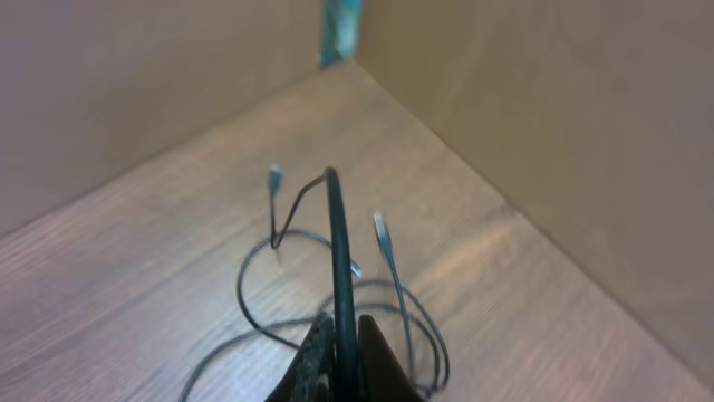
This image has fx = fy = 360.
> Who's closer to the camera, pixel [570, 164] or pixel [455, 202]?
pixel [570, 164]
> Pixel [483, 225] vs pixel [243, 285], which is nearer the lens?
pixel [243, 285]
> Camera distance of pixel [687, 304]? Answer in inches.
17 inches
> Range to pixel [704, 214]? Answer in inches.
14 inches
